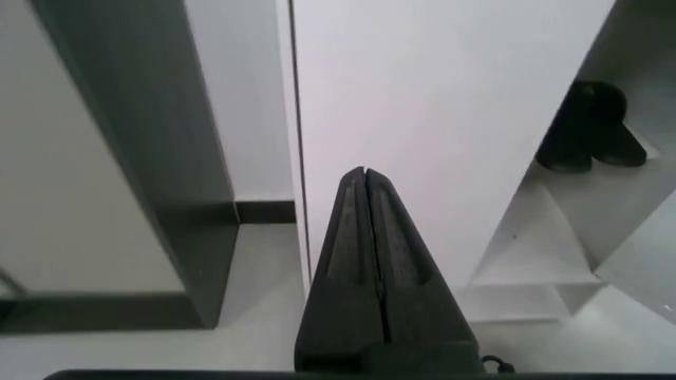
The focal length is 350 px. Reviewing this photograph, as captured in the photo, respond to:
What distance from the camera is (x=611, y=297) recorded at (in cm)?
64.9

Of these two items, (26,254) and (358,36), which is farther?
(26,254)

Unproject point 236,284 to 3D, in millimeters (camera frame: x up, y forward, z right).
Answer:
(-170, 654, -193)

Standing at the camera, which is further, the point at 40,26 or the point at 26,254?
the point at 26,254

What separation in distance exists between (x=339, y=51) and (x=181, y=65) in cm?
30.0

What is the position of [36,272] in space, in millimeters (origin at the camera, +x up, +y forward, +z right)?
(-102, 448, -396)

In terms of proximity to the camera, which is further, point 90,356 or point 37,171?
point 90,356

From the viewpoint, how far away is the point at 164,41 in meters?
0.42

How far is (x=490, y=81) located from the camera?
0.28 metres

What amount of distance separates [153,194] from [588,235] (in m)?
0.63

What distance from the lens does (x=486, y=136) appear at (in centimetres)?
32.0

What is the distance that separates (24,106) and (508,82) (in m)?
0.41

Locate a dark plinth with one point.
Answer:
[106, 310]

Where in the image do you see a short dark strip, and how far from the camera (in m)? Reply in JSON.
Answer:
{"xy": [264, 211], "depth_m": 0.742}

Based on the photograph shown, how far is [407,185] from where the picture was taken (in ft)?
1.19

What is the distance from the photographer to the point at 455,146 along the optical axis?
327 mm

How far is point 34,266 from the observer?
439mm

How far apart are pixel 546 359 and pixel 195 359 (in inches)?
22.88

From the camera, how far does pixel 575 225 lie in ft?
1.90
